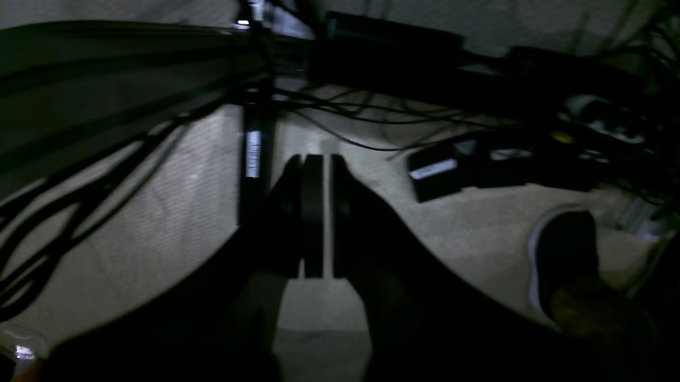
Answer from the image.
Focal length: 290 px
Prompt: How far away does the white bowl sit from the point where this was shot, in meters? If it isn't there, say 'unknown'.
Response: unknown

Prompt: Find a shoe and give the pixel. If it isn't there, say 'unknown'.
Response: (563, 250)

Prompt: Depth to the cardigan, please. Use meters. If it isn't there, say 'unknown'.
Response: unknown

